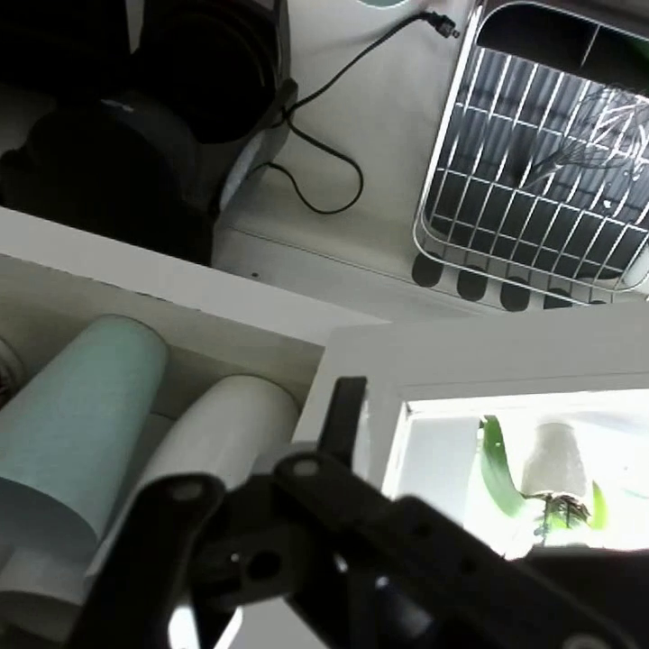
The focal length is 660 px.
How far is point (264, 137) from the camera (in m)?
0.78
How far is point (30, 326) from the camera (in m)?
0.45
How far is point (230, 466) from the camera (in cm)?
39.1
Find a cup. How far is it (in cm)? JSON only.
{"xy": [27, 480], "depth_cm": 33.2}
